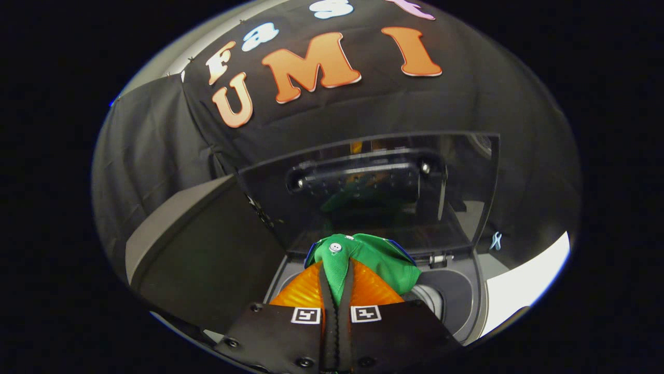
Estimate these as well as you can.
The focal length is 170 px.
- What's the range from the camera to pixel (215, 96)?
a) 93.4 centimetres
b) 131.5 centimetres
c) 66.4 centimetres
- c)
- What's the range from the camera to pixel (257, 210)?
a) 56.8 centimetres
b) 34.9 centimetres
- b)
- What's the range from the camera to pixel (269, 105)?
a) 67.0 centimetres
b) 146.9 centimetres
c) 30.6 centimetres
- a)
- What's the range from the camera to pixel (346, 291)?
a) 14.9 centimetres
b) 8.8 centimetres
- b)
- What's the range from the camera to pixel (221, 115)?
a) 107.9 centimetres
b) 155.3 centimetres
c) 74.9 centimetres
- c)
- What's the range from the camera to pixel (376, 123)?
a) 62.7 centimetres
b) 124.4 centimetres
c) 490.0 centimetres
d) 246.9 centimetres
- a)
